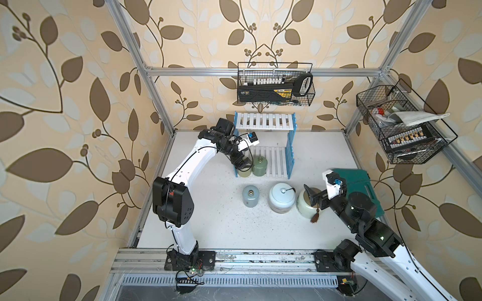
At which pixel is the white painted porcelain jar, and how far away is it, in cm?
(281, 196), 82.2 cm
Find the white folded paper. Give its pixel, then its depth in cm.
(410, 118), 64.7 cm
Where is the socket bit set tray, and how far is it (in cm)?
(417, 136), 66.6 cm
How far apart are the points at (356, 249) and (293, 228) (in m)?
0.26
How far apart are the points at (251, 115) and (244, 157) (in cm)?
28.1
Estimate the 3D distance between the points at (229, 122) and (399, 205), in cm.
86.7
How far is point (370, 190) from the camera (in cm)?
92.4
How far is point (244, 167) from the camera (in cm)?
75.4
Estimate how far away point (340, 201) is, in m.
0.59
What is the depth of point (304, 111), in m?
1.15
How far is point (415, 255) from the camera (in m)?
0.77
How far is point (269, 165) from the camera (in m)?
1.04
